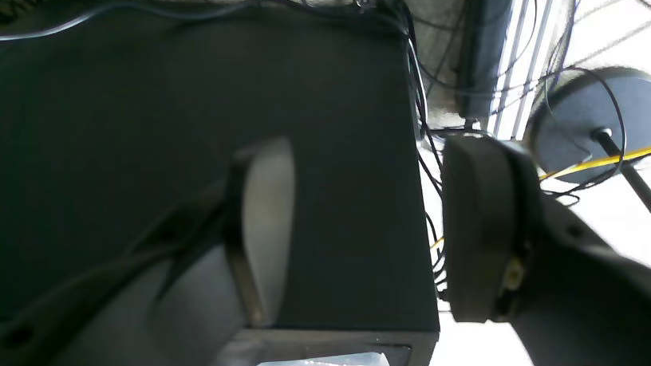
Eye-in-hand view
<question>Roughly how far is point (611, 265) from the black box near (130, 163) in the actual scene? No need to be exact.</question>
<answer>Approximately 14 inches.</answer>
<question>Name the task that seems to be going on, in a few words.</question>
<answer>Unclear; perhaps approaching the black object</answer>
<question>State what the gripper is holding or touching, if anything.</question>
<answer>Nothing that can be seen</answer>
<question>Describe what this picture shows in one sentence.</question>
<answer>Two blurry dark gripper fingers are in front of a large black boxy object, with tangled black cables, a yellow cable and a round dark base on a pale surface to the right.</answer>
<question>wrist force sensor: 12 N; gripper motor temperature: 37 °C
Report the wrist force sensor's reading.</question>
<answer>The wrist force sensor reads 12 N.</answer>
